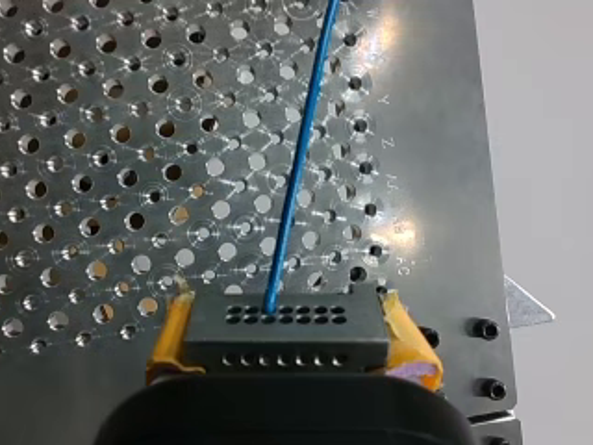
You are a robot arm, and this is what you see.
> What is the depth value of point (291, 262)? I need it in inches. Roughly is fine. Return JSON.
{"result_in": 10}
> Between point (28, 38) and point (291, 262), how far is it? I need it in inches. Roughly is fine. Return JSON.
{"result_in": 6}
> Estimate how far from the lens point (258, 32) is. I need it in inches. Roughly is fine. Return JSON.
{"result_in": 10}
